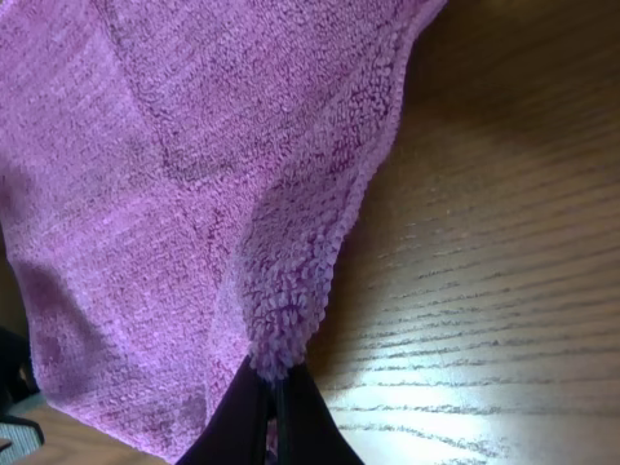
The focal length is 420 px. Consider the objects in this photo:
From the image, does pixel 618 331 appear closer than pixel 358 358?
Yes

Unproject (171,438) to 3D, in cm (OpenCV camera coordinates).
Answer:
(-7.3, 10.9, 21.5)

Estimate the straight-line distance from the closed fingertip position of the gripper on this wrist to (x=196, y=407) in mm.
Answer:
139

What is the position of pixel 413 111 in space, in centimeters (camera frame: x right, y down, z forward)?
(3.8, -4.4, 15.8)

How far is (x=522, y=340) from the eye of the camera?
15.9 centimetres

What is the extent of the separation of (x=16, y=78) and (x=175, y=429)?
0.22 metres

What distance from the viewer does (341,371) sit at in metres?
0.19

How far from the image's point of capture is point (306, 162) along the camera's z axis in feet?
0.54

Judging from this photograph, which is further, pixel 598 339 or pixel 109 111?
pixel 109 111

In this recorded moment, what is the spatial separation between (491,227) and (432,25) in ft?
0.24

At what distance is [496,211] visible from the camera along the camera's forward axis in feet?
0.51

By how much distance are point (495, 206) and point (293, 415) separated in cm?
11.7

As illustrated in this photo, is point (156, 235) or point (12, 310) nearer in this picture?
point (156, 235)

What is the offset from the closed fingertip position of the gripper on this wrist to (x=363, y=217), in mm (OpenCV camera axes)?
(31, -40, 78)

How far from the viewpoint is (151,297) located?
8.45 inches

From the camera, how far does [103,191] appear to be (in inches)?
8.55

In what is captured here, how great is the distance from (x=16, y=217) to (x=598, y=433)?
317mm

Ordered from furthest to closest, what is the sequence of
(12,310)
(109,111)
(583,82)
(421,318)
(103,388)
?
(12,310) → (103,388) → (109,111) → (421,318) → (583,82)

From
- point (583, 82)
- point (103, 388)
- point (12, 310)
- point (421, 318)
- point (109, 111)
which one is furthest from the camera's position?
point (12, 310)

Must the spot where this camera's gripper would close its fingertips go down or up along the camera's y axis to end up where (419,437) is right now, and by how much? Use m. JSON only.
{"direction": "down", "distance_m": 0.052}

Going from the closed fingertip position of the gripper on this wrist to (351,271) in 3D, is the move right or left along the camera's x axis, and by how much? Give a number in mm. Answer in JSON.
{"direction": "right", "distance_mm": 27}

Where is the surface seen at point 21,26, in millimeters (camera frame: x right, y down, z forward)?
(-161, -115, 217)

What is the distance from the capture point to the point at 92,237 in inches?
8.90

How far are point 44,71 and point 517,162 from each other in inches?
9.37

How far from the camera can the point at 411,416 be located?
0.596 feet

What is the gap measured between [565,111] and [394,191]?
5.9 cm

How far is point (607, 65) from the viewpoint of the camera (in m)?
0.14
